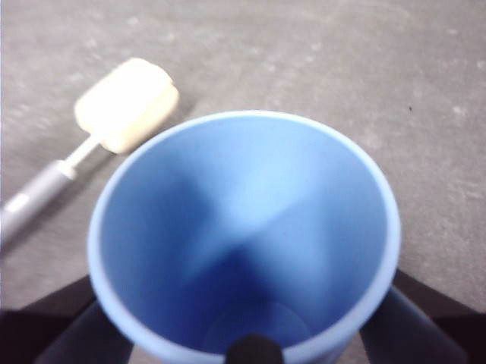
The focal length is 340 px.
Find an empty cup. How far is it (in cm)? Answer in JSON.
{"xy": [244, 227], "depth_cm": 14.4}
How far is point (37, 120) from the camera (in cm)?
32.8
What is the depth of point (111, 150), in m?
0.284
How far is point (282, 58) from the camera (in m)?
0.378
